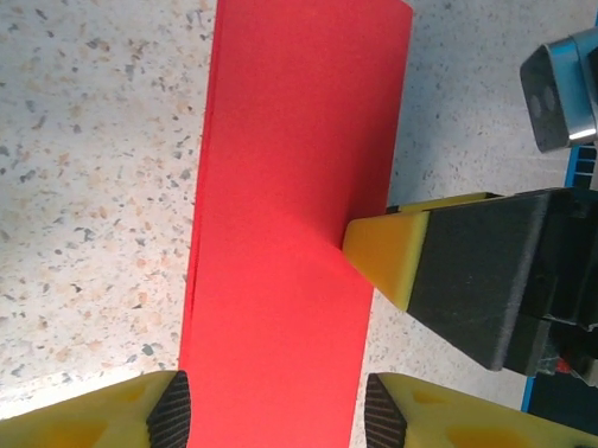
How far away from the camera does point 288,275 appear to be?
18.6 centimetres

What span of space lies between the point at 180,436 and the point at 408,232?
0.101m

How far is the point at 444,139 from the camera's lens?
0.967 ft

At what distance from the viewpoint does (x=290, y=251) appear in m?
0.184

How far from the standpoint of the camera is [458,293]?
155 millimetres

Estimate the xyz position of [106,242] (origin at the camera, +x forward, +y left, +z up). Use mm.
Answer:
(130, 56, -5)

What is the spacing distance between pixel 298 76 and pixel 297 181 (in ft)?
0.130

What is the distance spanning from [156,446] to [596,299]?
13.9 cm

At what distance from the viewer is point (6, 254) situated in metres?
0.109

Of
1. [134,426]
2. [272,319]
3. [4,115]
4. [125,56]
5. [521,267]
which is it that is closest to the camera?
[134,426]

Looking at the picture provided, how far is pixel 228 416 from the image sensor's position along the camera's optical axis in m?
0.180

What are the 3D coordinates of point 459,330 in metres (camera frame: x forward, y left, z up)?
(0.155, -0.053, -0.035)

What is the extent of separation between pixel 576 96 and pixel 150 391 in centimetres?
18.0

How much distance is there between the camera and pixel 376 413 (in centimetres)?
8.6

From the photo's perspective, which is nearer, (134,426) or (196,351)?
(134,426)

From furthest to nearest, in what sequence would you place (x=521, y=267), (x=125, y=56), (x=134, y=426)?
1. (x=521, y=267)
2. (x=125, y=56)
3. (x=134, y=426)

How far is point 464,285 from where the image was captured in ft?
0.506

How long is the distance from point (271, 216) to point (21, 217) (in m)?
0.087

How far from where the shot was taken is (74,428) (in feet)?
0.224

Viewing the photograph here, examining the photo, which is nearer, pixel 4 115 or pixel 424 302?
pixel 4 115

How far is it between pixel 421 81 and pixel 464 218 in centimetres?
13.1

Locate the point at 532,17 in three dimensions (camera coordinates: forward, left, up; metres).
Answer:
(0.386, -0.190, 0.169)

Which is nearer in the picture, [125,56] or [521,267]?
[125,56]
